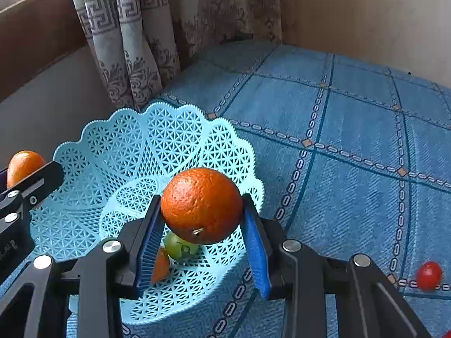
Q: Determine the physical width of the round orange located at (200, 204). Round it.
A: 4 centimetres
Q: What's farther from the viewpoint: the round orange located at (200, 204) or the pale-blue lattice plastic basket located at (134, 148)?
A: the pale-blue lattice plastic basket
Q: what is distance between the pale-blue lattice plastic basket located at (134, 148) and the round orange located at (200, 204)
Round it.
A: 18 centimetres
